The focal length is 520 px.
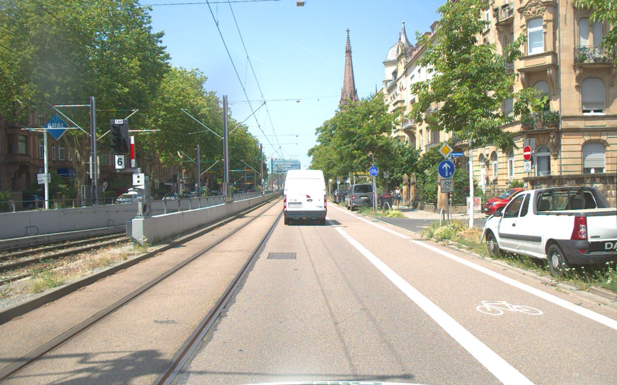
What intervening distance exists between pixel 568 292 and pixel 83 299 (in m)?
7.34

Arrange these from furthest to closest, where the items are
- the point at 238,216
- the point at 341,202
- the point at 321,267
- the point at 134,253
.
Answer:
the point at 341,202 → the point at 238,216 → the point at 134,253 → the point at 321,267

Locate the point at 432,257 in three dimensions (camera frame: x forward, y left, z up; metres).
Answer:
(12.34, -2.83, -1.54)

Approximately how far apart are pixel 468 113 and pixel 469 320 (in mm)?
10120

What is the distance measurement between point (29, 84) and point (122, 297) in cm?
4554

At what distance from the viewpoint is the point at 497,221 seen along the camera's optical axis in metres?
11.9

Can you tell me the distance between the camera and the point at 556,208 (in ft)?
33.8

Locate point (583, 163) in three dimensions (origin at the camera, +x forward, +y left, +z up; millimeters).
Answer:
(31838, -16548, 1527)

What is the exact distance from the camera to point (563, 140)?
104 feet

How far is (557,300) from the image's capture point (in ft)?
24.7

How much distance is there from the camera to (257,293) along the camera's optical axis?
26.1 feet

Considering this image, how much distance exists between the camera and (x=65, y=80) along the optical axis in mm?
40038

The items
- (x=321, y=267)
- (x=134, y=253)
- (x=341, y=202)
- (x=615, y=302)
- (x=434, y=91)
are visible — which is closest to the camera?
(x=615, y=302)

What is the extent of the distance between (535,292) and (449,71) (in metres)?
9.78

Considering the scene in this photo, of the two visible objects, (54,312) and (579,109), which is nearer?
(54,312)

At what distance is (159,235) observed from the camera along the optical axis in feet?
49.7

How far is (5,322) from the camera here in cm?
612

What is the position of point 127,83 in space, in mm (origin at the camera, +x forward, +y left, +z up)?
(43827, 15754, 8543)

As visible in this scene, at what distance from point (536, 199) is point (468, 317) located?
4759 millimetres

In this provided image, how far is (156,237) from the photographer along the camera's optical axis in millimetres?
14778

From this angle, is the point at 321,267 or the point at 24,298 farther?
the point at 321,267

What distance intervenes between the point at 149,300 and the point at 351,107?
29640mm

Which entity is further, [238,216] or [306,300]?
[238,216]
